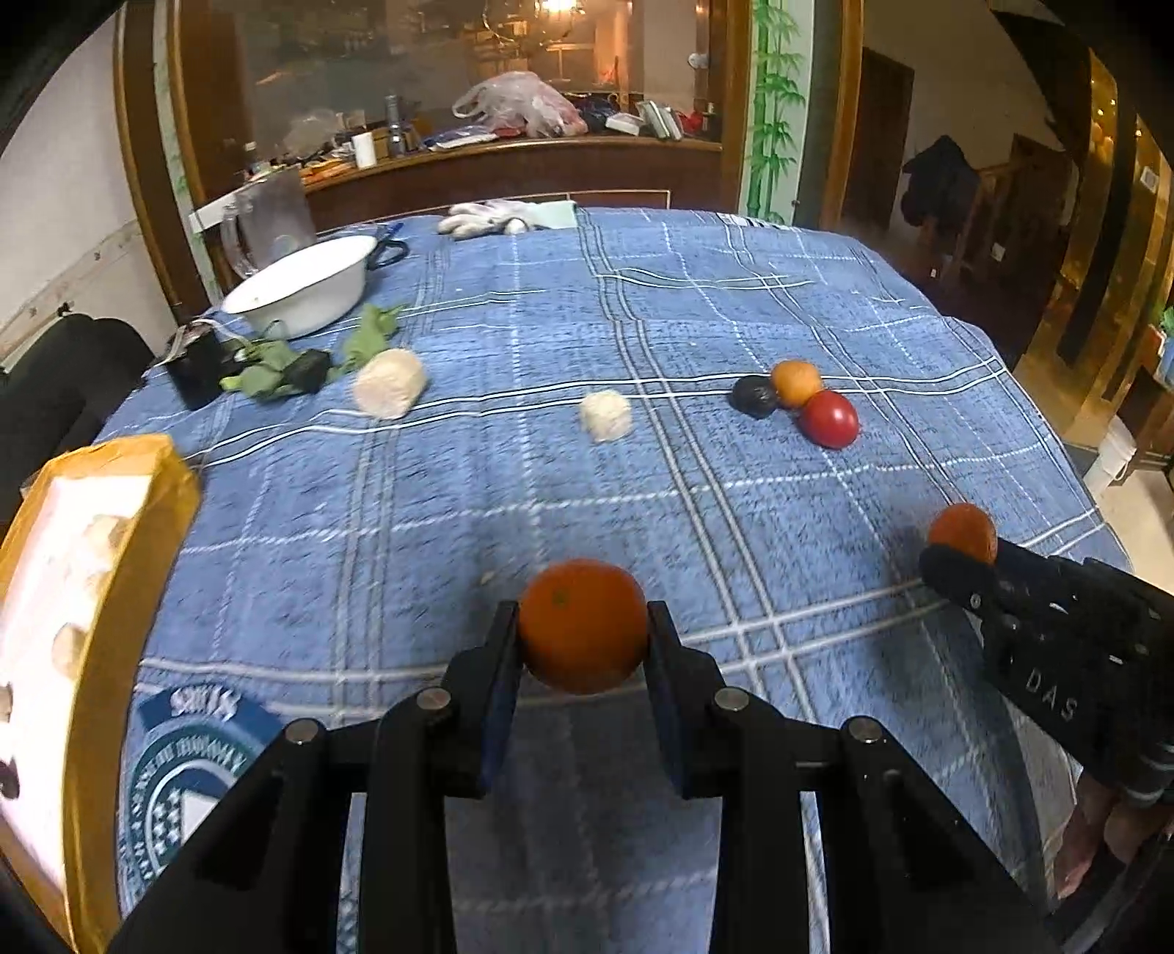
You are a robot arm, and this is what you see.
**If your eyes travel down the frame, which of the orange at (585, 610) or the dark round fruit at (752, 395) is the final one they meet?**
The orange

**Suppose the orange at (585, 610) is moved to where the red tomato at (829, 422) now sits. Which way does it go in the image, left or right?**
Right

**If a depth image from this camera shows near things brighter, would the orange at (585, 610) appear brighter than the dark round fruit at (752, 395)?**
Yes

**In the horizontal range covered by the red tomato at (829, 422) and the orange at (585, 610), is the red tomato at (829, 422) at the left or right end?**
Right

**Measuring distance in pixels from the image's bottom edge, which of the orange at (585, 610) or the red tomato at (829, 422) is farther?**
The red tomato

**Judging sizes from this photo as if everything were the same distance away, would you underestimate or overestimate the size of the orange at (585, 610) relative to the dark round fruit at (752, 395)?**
Overestimate

